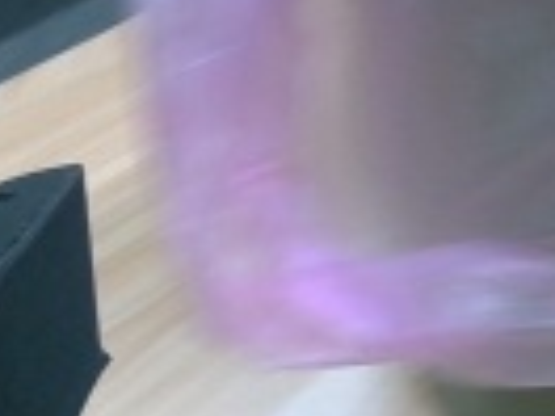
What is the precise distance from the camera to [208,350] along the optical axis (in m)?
0.310

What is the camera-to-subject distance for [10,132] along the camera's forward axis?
419 millimetres

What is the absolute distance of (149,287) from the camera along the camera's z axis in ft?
1.103

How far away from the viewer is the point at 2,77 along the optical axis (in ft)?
5.476

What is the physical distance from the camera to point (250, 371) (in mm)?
302

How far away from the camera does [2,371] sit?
0.080 meters

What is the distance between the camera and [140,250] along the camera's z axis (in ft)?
1.155

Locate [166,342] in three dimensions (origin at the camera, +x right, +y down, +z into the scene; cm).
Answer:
(-3.8, 4.6, 31.6)

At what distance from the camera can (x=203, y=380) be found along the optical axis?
0.301m

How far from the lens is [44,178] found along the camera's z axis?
99mm
